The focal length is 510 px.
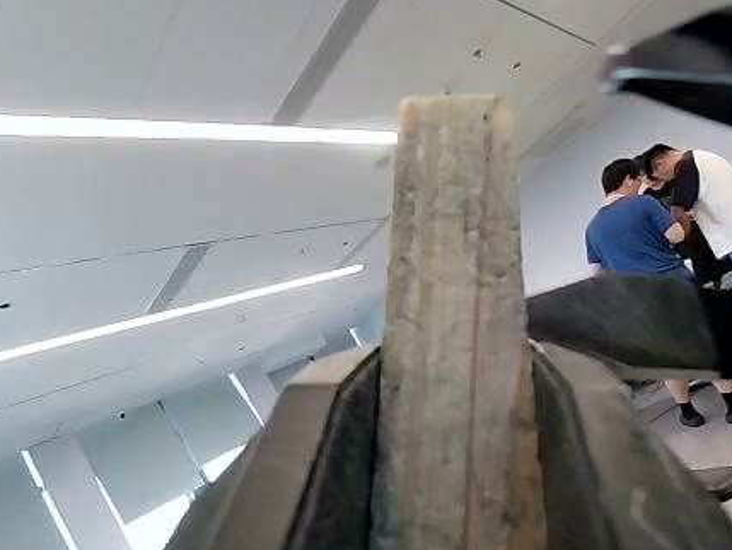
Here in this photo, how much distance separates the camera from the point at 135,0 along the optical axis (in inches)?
74.43

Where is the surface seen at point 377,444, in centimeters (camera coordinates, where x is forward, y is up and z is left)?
(8.0, -2.7, -0.2)

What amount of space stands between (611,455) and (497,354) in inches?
1.13

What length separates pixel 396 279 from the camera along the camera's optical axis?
93 mm

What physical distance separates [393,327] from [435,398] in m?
0.014

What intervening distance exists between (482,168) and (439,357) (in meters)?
0.040

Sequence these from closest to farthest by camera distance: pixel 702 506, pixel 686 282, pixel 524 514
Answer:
1. pixel 702 506
2. pixel 524 514
3. pixel 686 282

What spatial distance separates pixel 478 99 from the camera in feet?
0.338

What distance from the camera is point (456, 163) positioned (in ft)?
0.335

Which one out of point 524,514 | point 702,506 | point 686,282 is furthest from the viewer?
point 686,282

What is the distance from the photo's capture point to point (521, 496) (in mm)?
73

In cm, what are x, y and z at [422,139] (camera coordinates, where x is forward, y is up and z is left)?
(10.5, 2.7, -1.2)

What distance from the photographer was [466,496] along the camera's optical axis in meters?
0.074

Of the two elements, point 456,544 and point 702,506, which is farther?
point 456,544

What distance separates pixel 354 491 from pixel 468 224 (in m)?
0.051

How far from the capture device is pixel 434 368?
8.4cm

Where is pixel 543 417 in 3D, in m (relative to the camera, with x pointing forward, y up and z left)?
(0.074, -0.022, -0.027)

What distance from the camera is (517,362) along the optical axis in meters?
0.082

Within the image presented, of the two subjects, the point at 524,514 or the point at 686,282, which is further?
the point at 686,282

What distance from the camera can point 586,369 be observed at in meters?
0.072

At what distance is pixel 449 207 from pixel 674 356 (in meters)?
0.090
